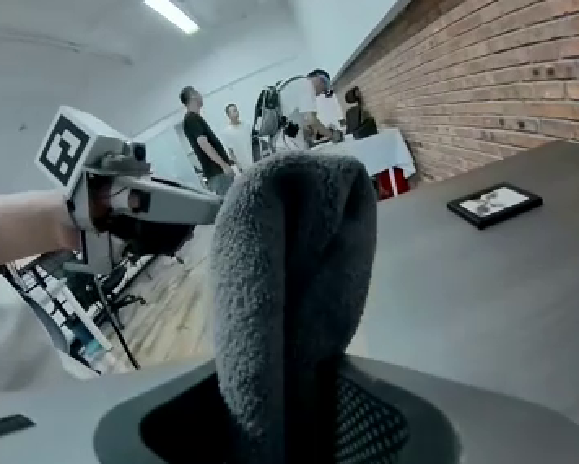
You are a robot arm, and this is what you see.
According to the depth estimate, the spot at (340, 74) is 2.76 meters from the camera.
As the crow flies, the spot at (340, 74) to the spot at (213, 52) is 2.40 meters.
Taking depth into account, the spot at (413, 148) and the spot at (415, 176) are 0.26 meters apart.
